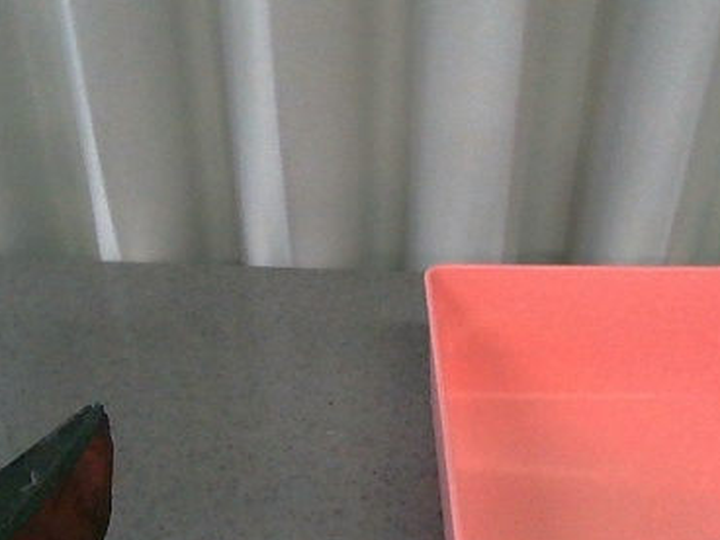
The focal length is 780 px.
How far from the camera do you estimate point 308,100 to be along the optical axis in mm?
629

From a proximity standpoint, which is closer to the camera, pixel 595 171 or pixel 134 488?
pixel 134 488

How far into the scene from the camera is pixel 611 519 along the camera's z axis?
0.448 m

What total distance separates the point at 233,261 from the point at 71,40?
0.246 m

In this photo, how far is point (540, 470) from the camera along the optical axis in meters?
0.482

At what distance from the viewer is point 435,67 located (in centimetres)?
61.3

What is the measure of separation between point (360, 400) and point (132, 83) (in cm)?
32.2

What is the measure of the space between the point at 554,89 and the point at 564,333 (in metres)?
0.221

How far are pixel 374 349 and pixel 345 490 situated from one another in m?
0.144

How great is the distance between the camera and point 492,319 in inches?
20.35

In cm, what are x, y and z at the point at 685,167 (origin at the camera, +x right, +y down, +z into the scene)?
(25.9, -8.2, 61.8)

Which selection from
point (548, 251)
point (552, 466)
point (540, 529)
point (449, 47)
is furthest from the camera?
point (548, 251)

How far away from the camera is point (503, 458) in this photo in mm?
492

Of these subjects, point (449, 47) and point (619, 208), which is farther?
point (619, 208)

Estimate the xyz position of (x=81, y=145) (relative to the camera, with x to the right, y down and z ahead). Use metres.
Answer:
(-0.240, -0.107, 0.667)

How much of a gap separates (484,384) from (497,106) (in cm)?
22.0

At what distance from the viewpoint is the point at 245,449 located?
50.5 centimetres

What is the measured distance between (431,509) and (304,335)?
0.644 ft

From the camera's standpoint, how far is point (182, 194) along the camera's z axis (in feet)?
2.332

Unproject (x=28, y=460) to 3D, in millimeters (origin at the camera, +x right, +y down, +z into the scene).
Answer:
(-37, 21, 86)

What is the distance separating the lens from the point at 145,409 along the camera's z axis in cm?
53.8

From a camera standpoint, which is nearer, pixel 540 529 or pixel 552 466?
pixel 540 529

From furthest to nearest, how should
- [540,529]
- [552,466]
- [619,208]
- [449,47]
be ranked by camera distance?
[619,208], [449,47], [552,466], [540,529]
